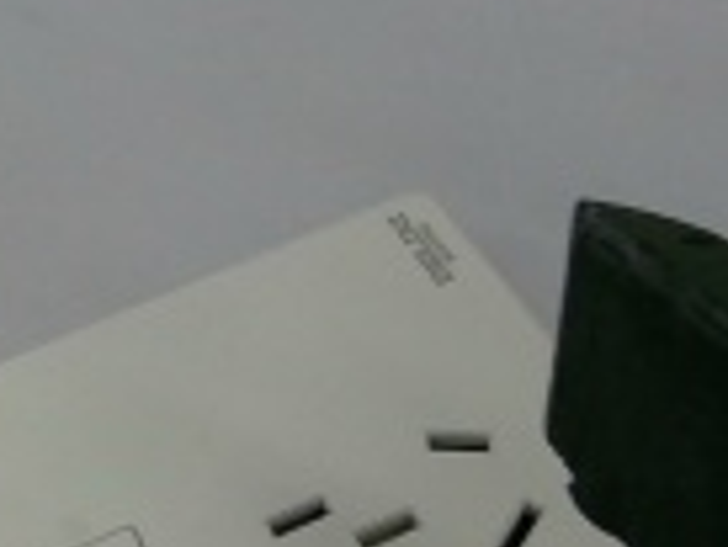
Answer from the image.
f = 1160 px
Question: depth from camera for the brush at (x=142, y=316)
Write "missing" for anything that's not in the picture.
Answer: missing

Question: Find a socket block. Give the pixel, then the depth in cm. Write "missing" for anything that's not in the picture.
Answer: (x=316, y=544), 14.8 centimeters

